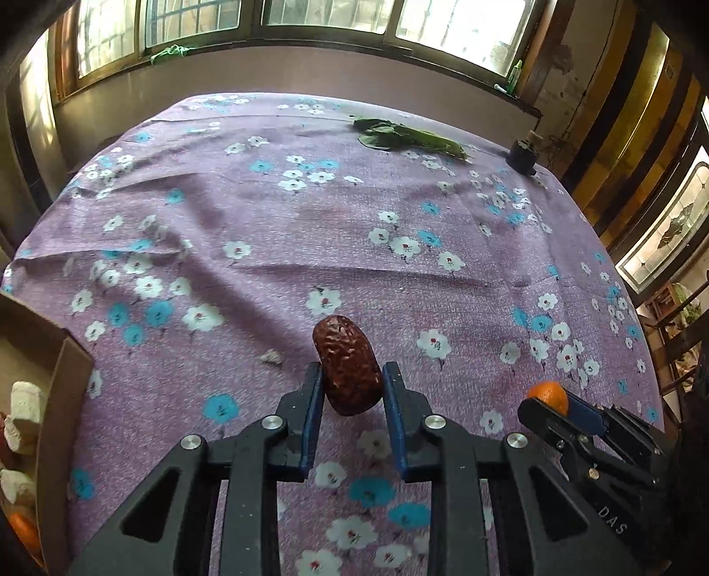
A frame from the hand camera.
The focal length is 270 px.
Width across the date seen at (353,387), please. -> Approximately 2.2 cm.
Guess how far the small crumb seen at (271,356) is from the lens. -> 15.3 cm from the camera.
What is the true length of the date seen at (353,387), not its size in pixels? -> Roughly 4.4 cm.
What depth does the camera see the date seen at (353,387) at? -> I'd say 10.5 cm.
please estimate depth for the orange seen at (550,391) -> 13.2 cm.
